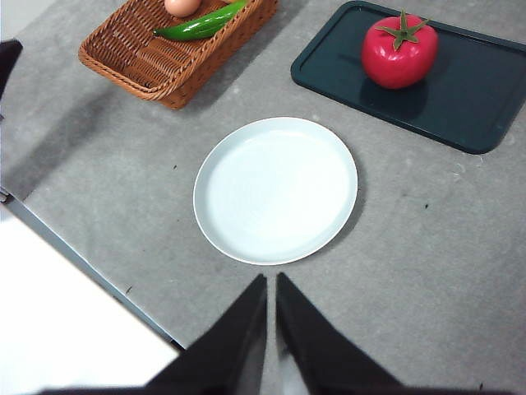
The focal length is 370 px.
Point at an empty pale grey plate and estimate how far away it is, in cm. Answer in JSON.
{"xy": [275, 189], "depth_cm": 42.2}
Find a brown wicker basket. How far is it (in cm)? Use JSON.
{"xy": [177, 49], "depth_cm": 56.4}
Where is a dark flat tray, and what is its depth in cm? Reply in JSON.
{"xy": [485, 91], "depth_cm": 42.4}
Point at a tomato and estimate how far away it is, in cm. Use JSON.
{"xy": [400, 51], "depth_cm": 39.8}
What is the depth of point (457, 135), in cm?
40.5
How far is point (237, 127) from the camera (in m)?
0.482
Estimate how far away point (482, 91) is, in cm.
42.5
